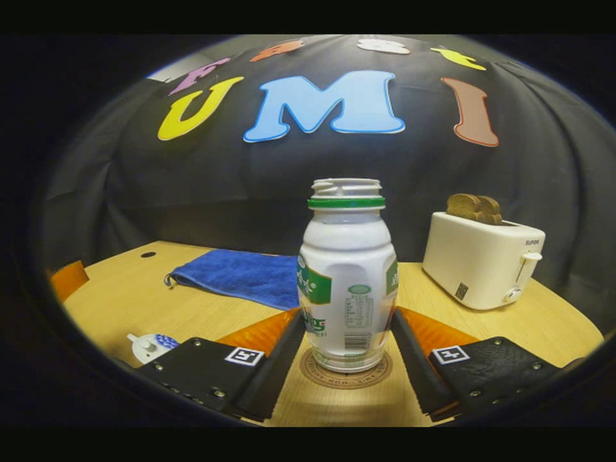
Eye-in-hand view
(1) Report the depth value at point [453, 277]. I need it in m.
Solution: 0.248 m from the camera.
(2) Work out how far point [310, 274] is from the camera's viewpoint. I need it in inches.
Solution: Roughly 4.1 in.
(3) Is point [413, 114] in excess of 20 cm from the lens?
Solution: yes
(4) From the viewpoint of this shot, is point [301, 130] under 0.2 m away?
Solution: no
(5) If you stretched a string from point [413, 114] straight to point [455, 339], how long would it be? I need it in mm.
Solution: 458 mm
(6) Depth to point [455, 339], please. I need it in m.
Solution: 0.065 m, roughly.
